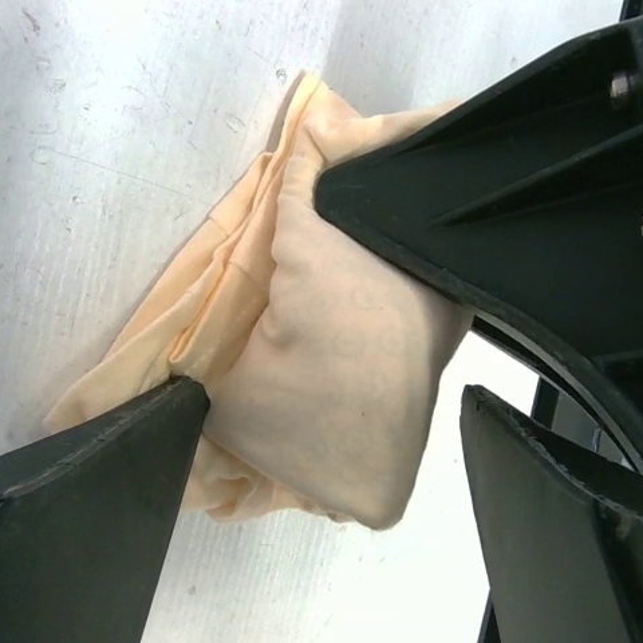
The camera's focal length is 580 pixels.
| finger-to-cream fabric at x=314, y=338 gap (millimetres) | 22 |
